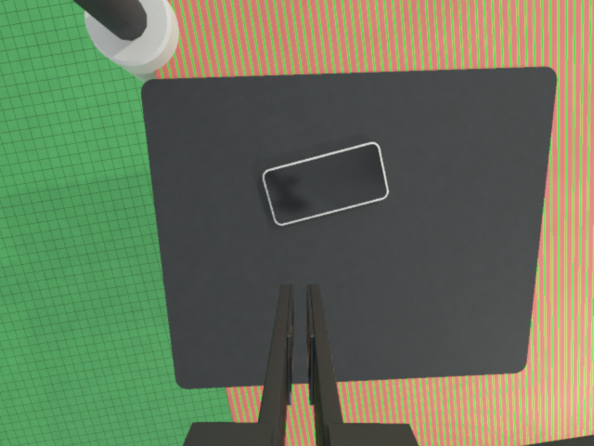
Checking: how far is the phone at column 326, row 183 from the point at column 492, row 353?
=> Best guess: 33.1 centimetres.
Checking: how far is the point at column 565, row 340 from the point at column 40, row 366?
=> Best guess: 176.1 centimetres.
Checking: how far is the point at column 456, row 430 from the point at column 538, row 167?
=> Best guess: 38.1 centimetres.
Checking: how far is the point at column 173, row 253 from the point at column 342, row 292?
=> Best guess: 22.4 centimetres.
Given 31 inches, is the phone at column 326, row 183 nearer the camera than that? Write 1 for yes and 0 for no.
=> 1
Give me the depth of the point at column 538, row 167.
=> It's about 32.7 centimetres away.
